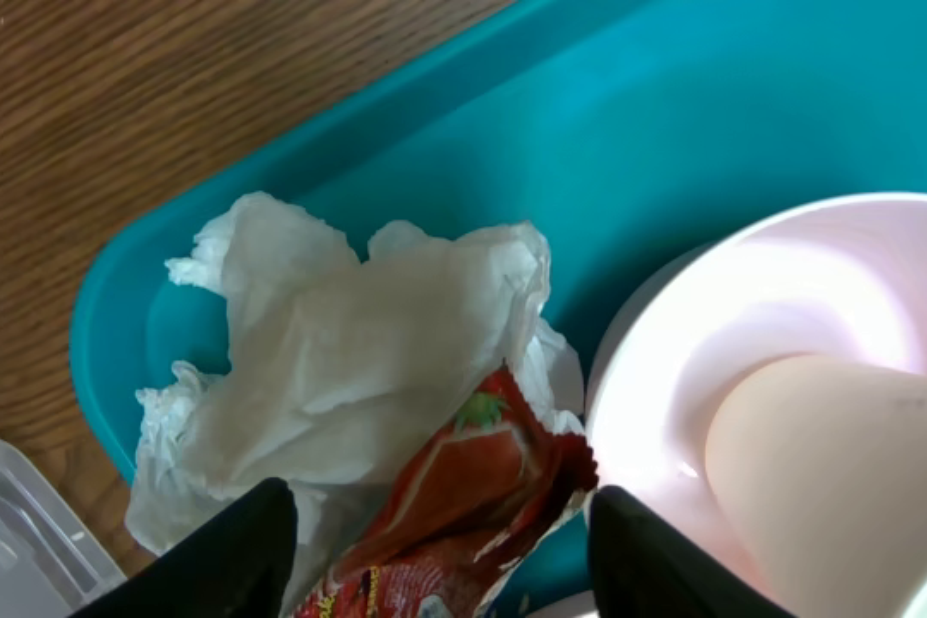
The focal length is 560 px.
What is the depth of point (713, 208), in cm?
15.8
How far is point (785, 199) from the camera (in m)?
0.157
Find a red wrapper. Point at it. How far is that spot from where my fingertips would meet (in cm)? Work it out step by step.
Where the fingertips would meet: pixel (439, 508), depth ≈ 9.5 cm
Red wrapper: pixel (486, 486), depth ≈ 11.2 cm
Ahead = object depth - fingertip depth = 11.2 - 9.5 = 1.7 cm
Right of the fingertips ≈ 0.9 cm
Down from the fingertips ≈ 0.2 cm
Total distance = √(ahead² + right² + down²) = √(1.7² + 0.9² + 0.2²) = 1.9 cm
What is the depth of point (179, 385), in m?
0.156
